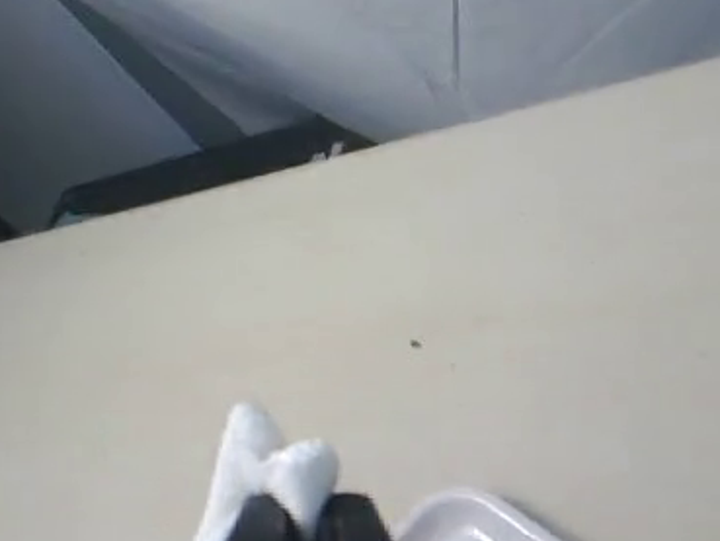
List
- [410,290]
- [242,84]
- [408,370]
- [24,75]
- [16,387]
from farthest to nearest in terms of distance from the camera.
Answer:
[24,75], [242,84], [16,387], [410,290], [408,370]

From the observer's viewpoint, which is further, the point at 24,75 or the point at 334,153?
the point at 24,75

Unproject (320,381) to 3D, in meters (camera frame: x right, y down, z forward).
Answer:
(-0.022, 0.064, 0.549)

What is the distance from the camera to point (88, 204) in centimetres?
138.7

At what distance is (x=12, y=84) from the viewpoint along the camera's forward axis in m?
1.355

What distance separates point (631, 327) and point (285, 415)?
20.0 centimetres

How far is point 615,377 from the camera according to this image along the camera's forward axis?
1.447ft

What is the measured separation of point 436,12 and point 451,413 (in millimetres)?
396

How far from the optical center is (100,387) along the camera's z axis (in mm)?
675

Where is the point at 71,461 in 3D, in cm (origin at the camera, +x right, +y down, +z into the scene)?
(-19.4, 12.9, 63.6)

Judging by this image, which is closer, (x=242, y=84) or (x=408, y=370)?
(x=408, y=370)

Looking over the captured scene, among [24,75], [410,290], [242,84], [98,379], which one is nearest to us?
[410,290]

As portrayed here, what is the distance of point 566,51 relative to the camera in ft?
2.485

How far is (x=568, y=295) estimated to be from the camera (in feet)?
1.602

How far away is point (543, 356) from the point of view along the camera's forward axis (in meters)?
0.472

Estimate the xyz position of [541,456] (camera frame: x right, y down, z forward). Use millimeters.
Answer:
(81, 83, 435)

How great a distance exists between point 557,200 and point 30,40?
0.932 metres

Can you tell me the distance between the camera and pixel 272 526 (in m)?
0.103

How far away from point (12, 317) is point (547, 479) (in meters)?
0.558

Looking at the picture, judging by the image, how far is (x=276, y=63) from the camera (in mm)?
888

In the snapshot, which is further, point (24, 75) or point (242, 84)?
point (24, 75)

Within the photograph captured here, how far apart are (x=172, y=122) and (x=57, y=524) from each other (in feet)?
2.599

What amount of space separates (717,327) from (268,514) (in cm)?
36.2
